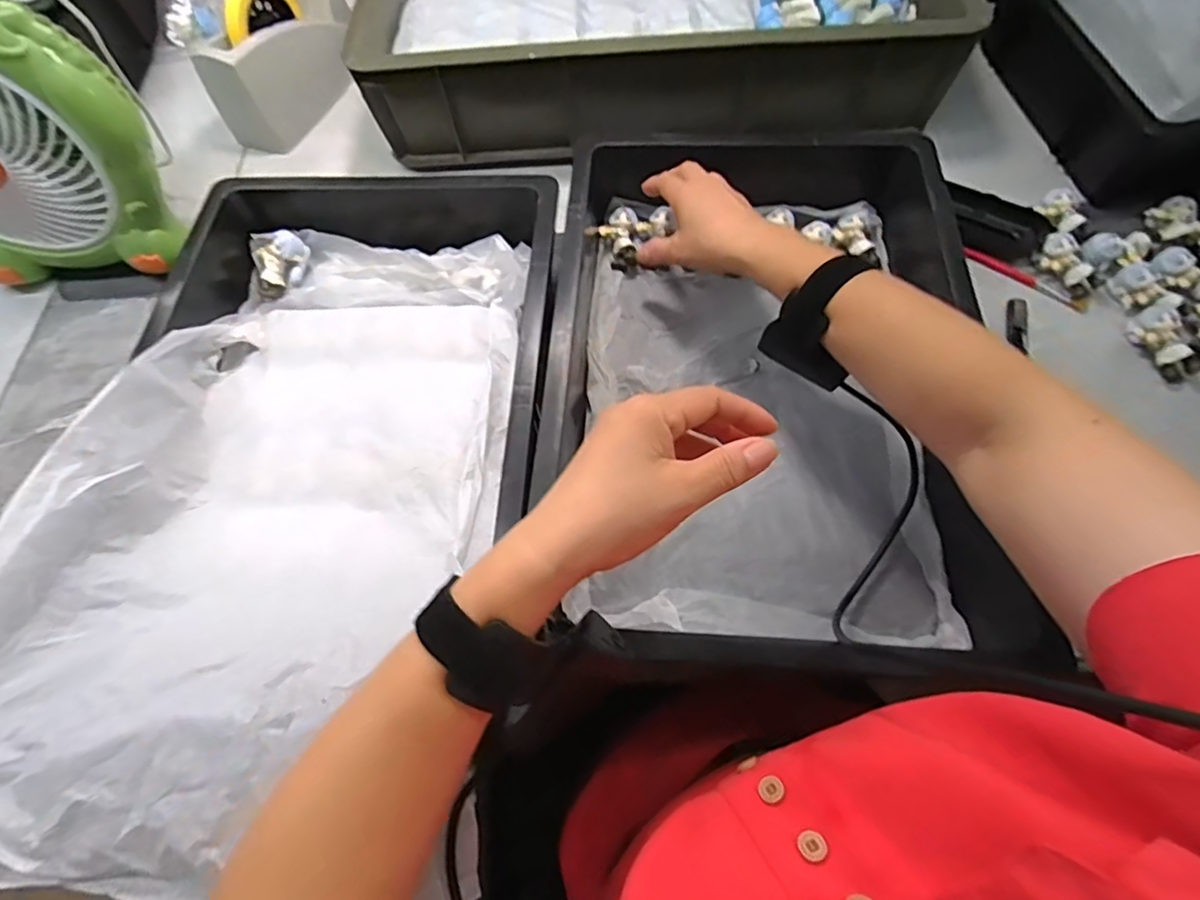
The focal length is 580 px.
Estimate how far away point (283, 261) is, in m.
0.503
